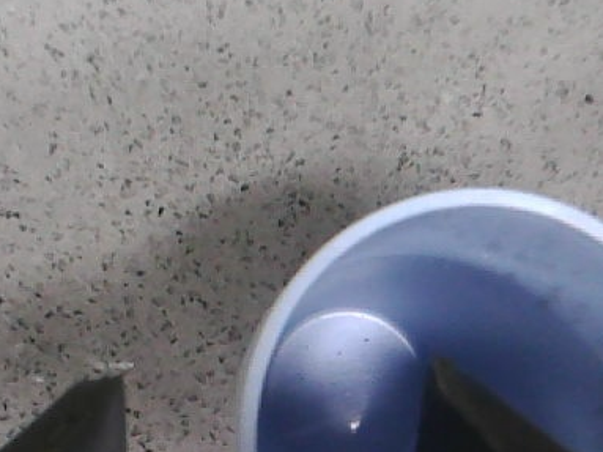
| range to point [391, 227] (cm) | 12.8 |
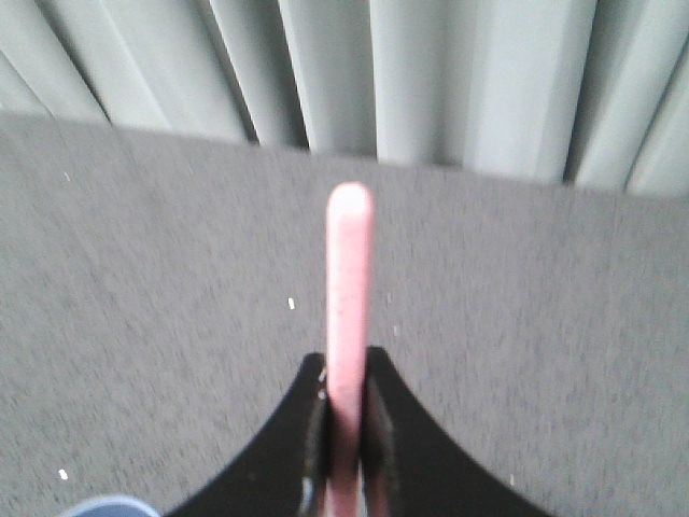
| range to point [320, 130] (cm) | 58.8 |
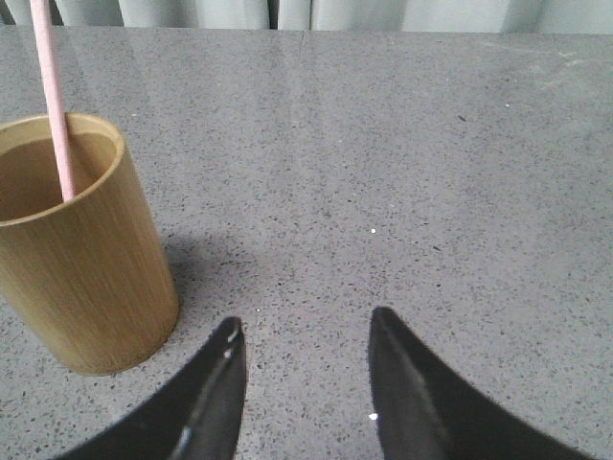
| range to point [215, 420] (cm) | 7.9 |
